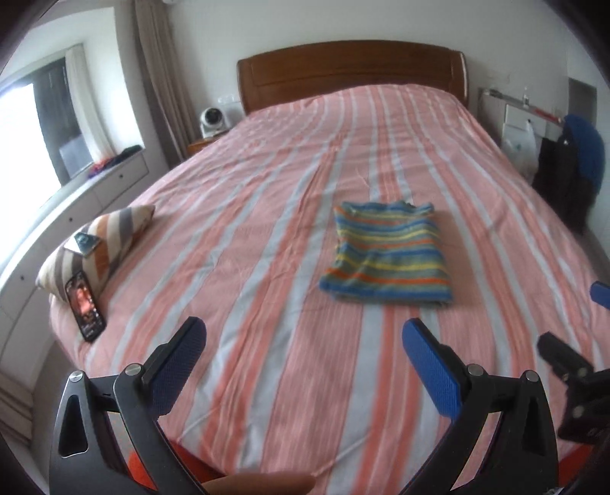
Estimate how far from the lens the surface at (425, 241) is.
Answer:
14 inches.
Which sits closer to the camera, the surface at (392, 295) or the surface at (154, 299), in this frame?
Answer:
The surface at (392, 295).
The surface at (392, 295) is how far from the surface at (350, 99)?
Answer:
54 inches.
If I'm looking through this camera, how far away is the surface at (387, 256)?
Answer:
14 inches.
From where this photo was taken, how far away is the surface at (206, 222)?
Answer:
20 inches.
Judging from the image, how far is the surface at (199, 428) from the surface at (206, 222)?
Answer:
17 inches.
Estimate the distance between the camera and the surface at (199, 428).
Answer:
8 inches.
